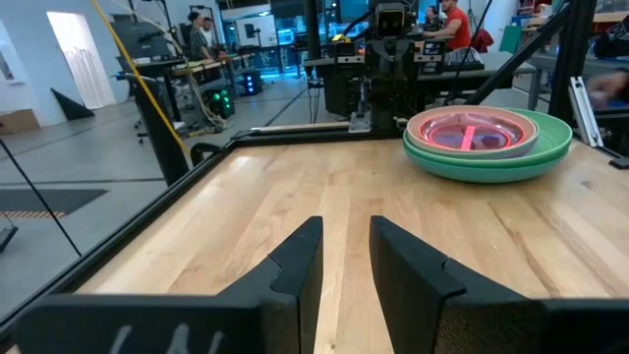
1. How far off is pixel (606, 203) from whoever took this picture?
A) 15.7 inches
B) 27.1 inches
A
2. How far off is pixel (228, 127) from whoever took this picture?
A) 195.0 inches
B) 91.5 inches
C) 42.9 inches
A
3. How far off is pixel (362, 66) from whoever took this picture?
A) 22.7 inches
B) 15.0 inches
A
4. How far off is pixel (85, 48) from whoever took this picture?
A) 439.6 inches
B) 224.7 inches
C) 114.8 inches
B
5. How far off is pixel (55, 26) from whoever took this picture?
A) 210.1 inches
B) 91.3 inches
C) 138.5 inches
A
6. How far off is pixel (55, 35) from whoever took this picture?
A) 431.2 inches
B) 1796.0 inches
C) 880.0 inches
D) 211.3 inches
D
